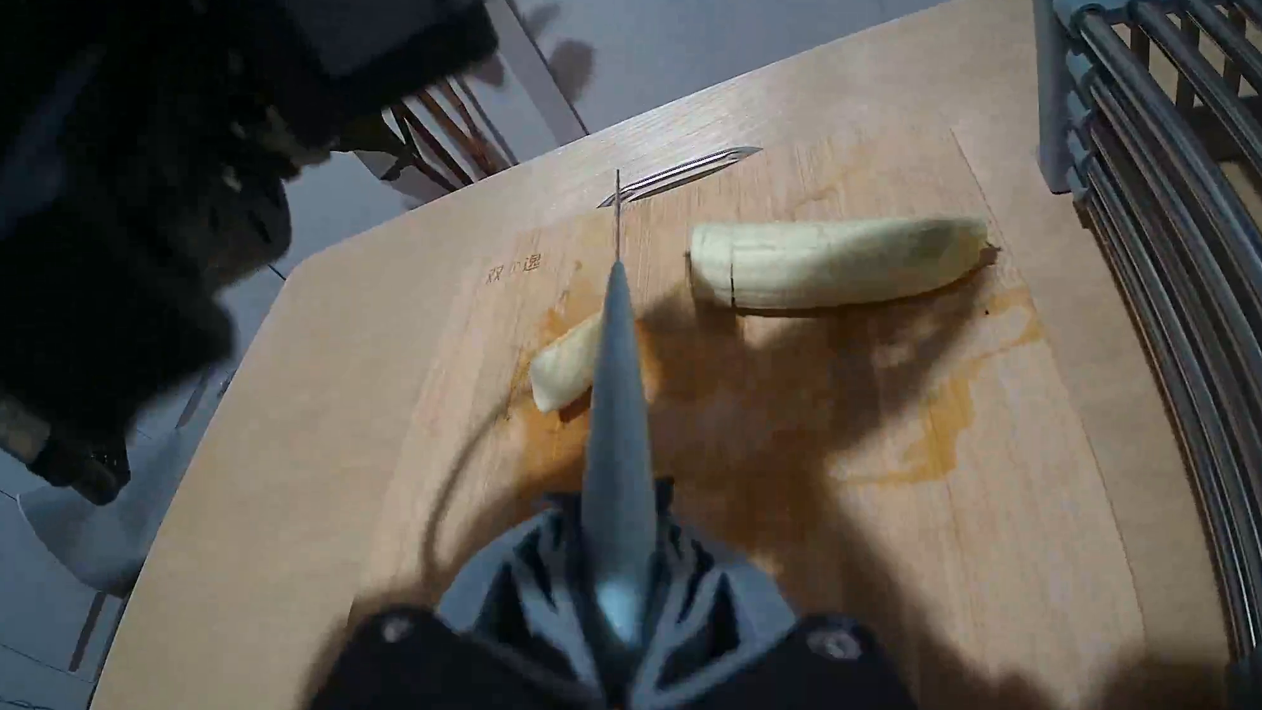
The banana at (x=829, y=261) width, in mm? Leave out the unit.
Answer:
29
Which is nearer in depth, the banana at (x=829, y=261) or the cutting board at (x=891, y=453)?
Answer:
cutting board
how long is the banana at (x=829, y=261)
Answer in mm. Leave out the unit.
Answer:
97
